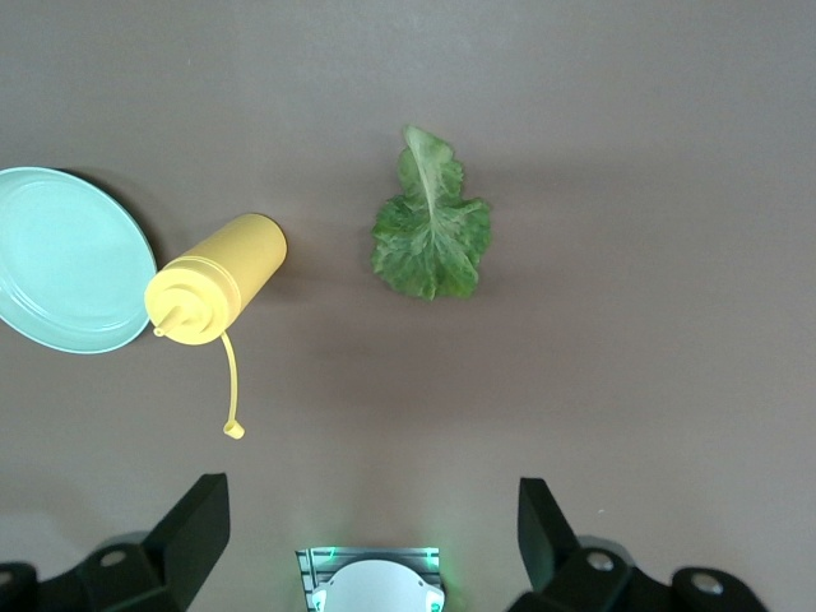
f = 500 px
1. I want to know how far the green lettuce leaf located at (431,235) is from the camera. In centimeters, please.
Roughly 47.8 centimeters from the viewpoint.
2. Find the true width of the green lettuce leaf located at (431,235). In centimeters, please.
About 10.7 centimeters, judging by the image.
